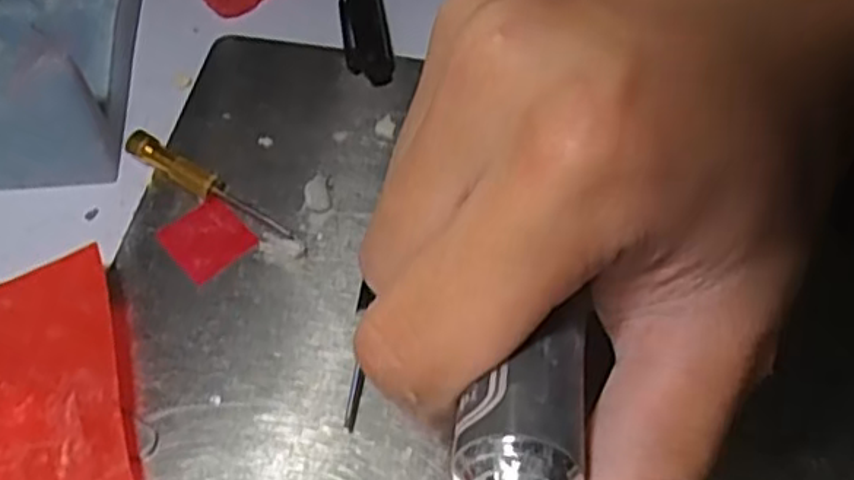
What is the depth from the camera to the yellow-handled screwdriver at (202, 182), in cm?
24.7
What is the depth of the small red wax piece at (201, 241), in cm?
23.9
